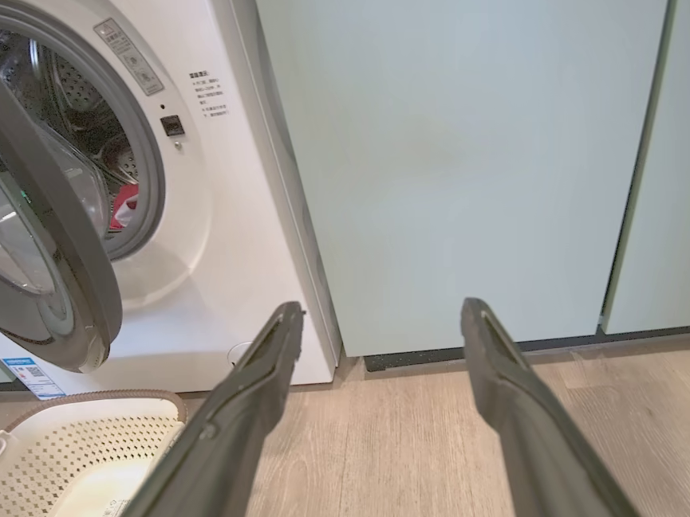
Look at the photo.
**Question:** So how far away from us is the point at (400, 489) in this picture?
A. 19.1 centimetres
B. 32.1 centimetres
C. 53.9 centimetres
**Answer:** C

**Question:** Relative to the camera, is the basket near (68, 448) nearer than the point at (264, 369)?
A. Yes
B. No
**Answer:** B

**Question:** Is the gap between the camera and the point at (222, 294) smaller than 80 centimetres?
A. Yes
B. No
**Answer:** A

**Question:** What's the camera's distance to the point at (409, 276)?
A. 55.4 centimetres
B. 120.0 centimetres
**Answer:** A

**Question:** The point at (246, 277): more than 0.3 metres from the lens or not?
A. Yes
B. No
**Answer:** A

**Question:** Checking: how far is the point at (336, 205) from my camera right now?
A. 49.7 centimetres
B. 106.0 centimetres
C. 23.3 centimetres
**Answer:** A

